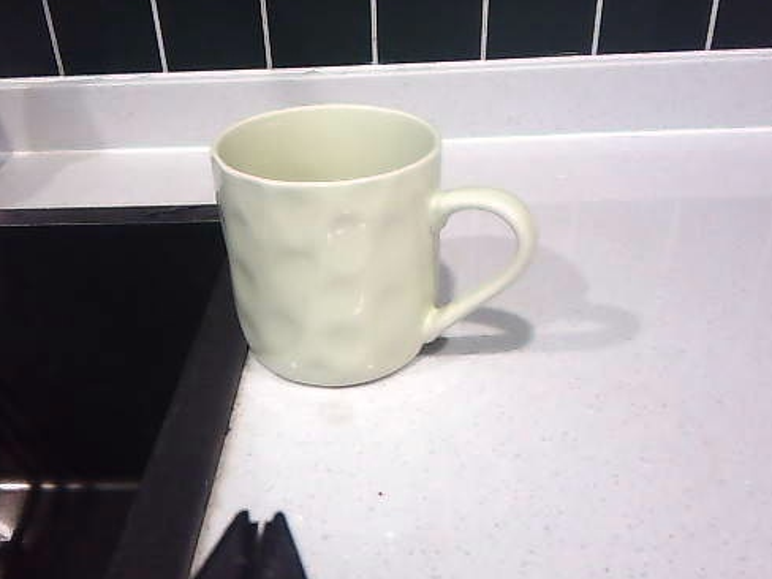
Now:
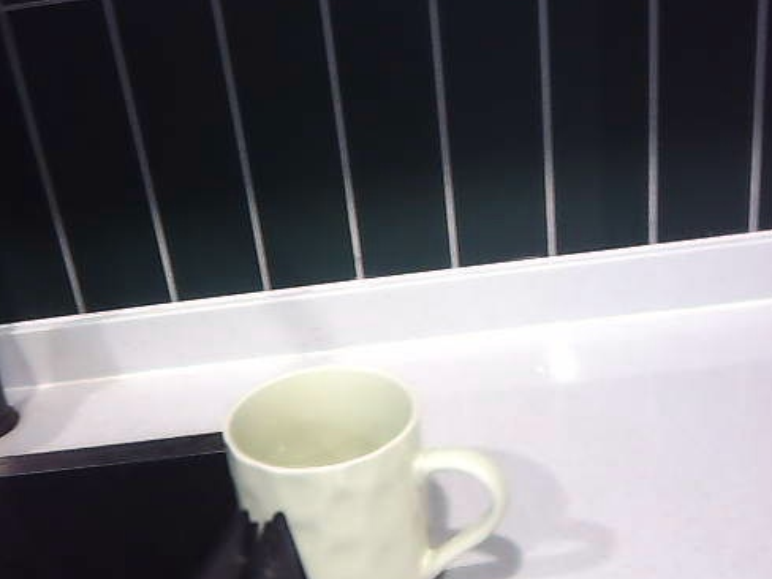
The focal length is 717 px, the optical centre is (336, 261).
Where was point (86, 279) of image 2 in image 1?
[68, 36]
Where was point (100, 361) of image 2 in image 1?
[82, 131]
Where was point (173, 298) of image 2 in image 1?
[164, 67]
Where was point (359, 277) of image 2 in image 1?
[374, 62]
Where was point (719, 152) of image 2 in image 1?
out of view
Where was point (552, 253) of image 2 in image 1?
[594, 52]
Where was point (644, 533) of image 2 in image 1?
[672, 321]
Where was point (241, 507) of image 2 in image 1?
[229, 245]
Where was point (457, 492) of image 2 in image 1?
[466, 273]
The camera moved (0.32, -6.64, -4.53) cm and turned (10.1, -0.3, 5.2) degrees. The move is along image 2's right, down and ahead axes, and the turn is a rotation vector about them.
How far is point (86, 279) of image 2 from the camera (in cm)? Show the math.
Match in image 1: (68, 36)
Lens distortion: small
With the camera's turn undone = (68, 36) rotated by (-10.1, 0.3, -5.2) degrees = (69, 193)
Shift in y = 193 − 279 = -86 px
Pixels from centre = 193 − 261 = -68 px
Depth = (focal length × move down − pixels from centre × move ahead) ÷ shift = (717 × (-6.64) − (-68) × (-4.53)) ÷ (-86) = (-4760.88 − 308.04) ÷ (-86) = -5068.92 ÷ (-86) = 58.9 cm
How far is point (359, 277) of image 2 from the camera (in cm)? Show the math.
Match in image 1: (374, 62)
Lens distortion: small
With the camera's turn undone = (374, 62) rotated by (-10.1, 0.3, -5.2) degrees = (364, 190)
Shift in y = 190 − 277 = -87 px
Pixels from centre = 190 − 261 = -71 px
Depth = (focal length × move down − pixels from centre × move ahead) ÷ shift = (717 × (-6.64) − (-71) × (-4.53)) ÷ (-87) = (-4760.88 − 321.63) ÷ (-87) = -5082.51 ÷ (-87) = 58.4 cm
